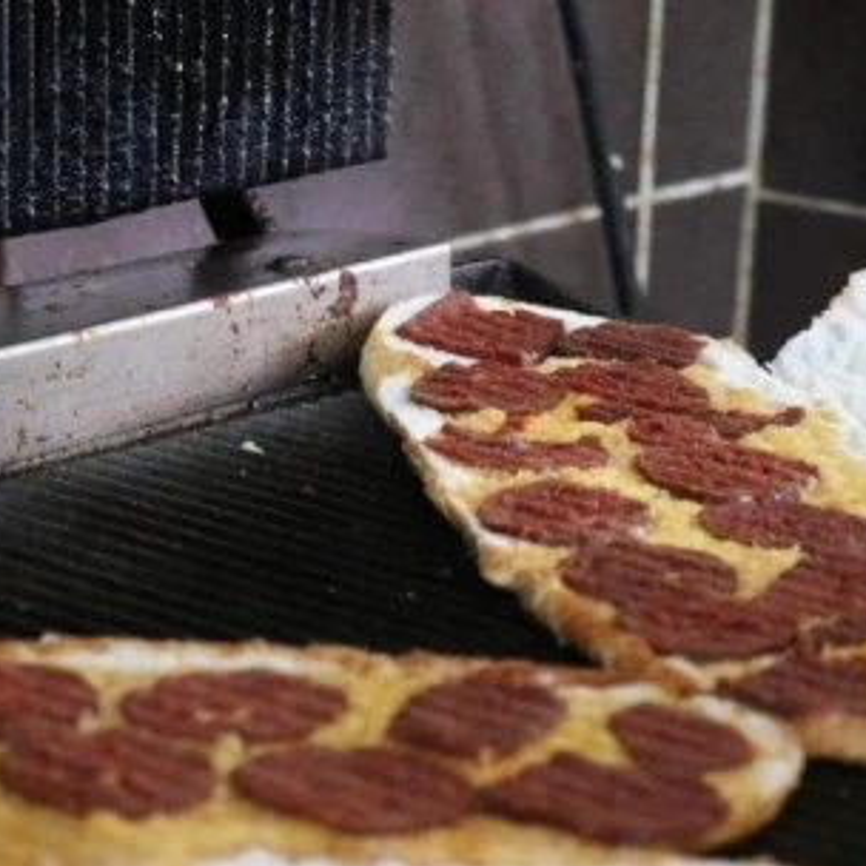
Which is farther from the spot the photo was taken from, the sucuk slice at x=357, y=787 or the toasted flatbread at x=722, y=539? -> the toasted flatbread
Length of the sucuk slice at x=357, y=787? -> approximately 4.7 cm
